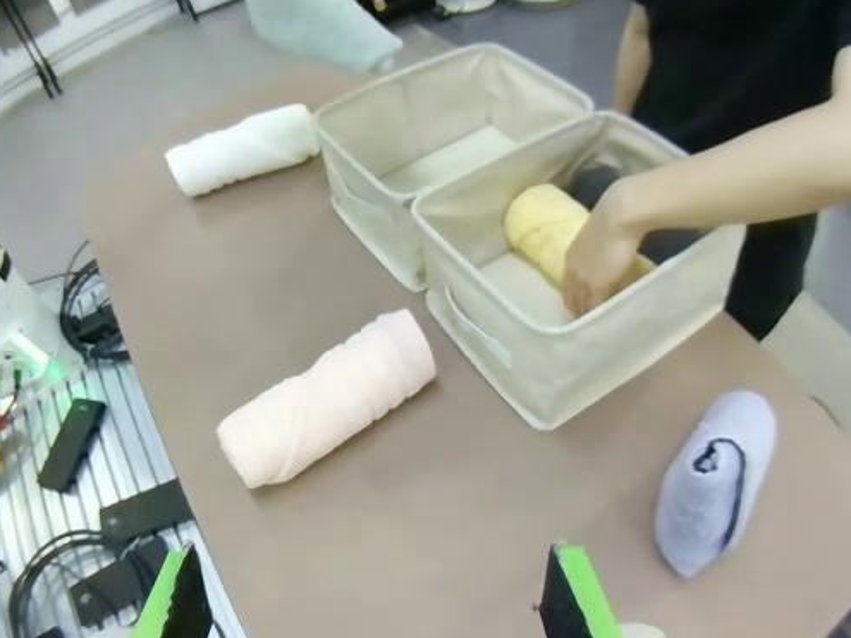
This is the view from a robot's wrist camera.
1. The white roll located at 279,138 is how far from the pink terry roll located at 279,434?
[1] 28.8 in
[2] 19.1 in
[2]
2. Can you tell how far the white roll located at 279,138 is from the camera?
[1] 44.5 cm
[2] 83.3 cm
[2]
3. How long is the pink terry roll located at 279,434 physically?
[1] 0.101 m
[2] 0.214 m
[2]
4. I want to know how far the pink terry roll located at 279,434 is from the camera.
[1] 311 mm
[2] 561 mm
[2]
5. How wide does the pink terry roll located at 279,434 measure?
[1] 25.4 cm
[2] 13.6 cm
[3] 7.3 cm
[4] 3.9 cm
[3]
